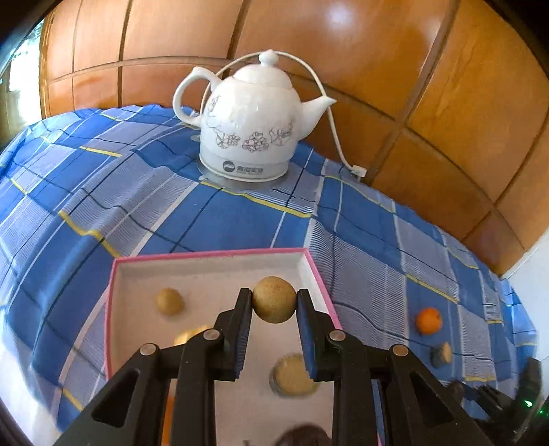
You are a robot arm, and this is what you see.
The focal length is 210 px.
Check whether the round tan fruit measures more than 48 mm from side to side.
no

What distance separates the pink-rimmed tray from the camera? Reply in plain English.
The pink-rimmed tray appears at a camera distance of 200 mm.

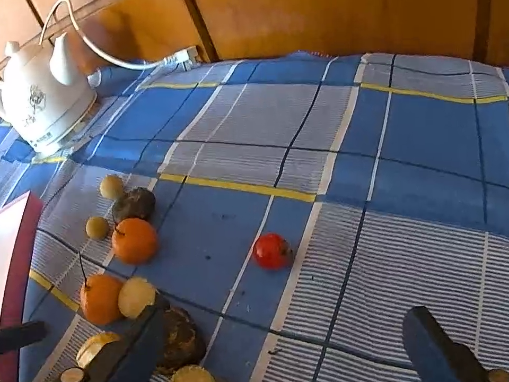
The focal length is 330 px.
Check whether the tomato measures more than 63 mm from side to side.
no

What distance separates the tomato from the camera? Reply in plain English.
The tomato appears at a camera distance of 219 mm.

